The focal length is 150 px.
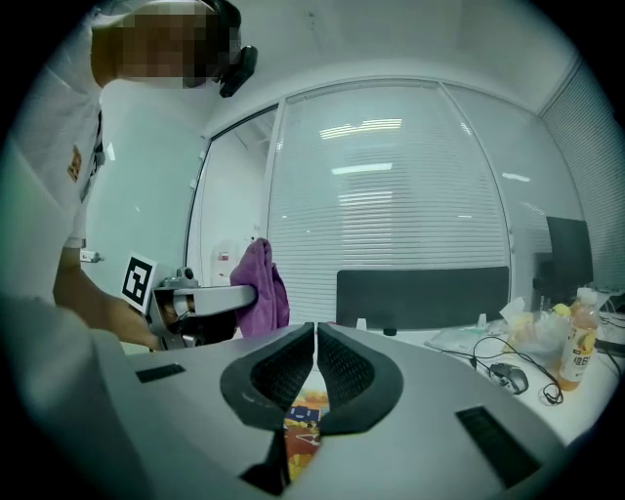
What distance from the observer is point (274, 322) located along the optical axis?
0.17m

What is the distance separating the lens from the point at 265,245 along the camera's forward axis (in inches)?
6.95

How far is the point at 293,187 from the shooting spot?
758 millimetres

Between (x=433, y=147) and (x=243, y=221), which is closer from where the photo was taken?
(x=433, y=147)

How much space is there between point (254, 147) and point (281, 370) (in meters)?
1.89

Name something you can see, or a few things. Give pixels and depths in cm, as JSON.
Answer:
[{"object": "cloth", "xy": [259, 288], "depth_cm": 17.3}]

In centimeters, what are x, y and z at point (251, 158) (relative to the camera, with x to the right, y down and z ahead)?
(-73.4, -106.3, 146.3)

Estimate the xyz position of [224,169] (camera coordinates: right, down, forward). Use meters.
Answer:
(-1.004, -0.897, 1.355)

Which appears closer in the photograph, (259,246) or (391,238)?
(259,246)

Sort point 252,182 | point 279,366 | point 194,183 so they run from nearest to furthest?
1. point 279,366
2. point 194,183
3. point 252,182

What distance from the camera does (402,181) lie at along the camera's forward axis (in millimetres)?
594

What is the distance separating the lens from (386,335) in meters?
0.49

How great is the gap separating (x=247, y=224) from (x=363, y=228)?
49.46 inches

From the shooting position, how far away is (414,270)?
508 millimetres

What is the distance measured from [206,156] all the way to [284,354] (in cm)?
188.6

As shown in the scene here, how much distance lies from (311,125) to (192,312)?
1.11 meters

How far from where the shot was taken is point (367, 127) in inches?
26.65

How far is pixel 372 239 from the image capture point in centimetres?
60.6
